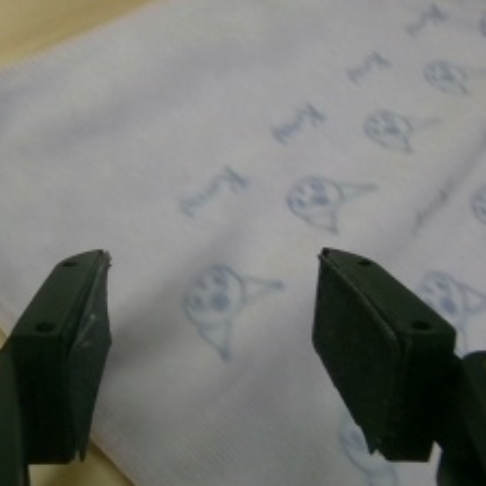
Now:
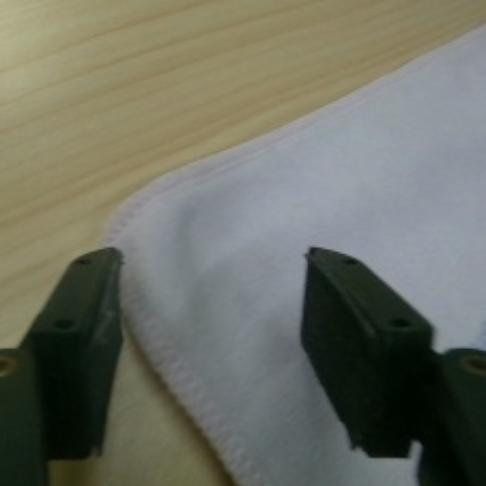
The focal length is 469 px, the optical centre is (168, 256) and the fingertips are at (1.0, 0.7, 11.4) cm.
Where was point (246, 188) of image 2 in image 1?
[12, 98]
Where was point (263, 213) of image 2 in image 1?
[25, 113]
